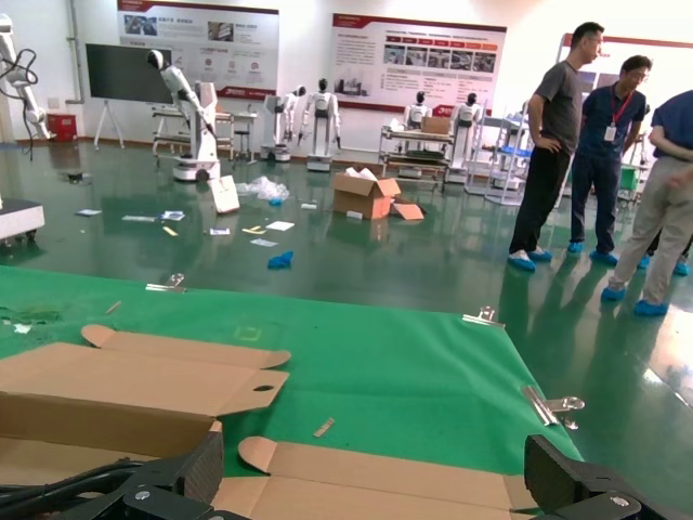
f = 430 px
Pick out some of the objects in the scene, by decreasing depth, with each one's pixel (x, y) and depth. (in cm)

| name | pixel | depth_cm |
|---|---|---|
| red box | [64, 126] | 644.4 |
| white humanoid robot | [279, 113] | 629.9 |
| white humanoid robot | [325, 103] | 618.4 |
| wall poster board | [235, 49] | 613.2 |
| brown cardboard box | [430, 125] | 596.8 |
| wall poster board | [378, 63] | 593.1 |
| white humanoid robot | [466, 115] | 574.5 |
| white humanoid robot | [203, 164] | 535.8 |
| small cardboard scrap | [406, 211] | 465.8 |
| brown cardboard box | [373, 199] | 426.7 |
| white humanoid robot | [17, 218] | 271.5 |
| metal binder clip | [172, 284] | 85.0 |
| metal binder clip | [546, 410] | 54.0 |
| open cardboard box | [66, 410] | 41.9 |
| brown cardboard box | [303, 482] | 40.7 |

